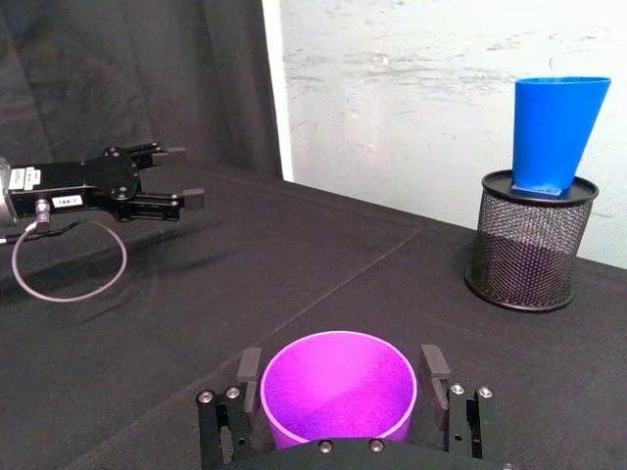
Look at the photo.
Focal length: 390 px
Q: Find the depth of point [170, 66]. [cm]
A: 81
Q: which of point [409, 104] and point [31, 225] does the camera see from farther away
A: point [409, 104]
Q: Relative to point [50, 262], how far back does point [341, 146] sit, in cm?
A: 50
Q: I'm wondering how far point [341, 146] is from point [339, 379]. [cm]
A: 83
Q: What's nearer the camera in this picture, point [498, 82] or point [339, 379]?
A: point [339, 379]
